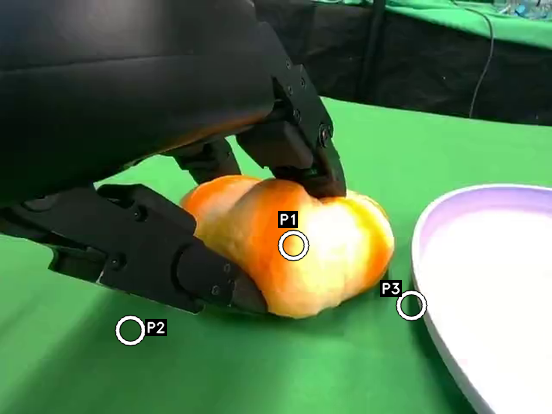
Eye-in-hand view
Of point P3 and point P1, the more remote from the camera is point P3.
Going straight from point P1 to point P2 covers 8 centimeters.
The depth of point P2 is 14 centimeters.
